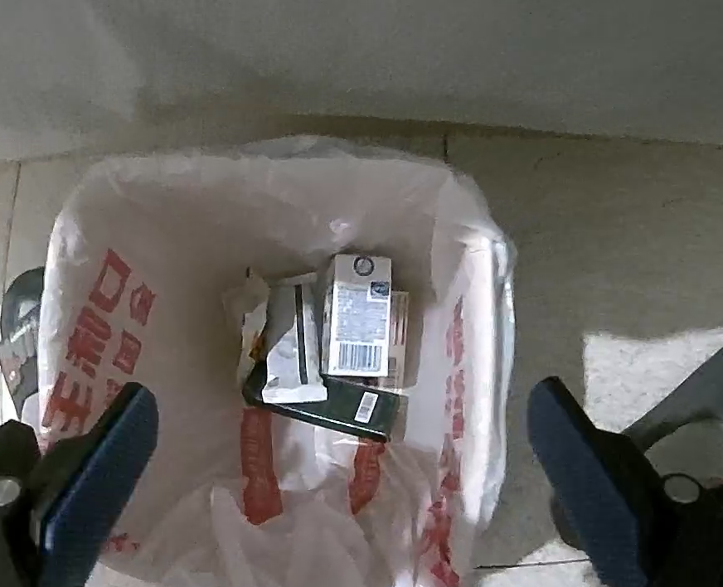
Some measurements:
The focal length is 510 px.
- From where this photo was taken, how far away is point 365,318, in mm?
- 351 mm.
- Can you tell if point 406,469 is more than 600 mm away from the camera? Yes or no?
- No.
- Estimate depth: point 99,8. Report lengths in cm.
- 13.2 cm.
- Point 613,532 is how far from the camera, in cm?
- 7.3 cm.
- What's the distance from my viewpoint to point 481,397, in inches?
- 8.4 in.
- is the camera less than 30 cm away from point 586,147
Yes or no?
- No.
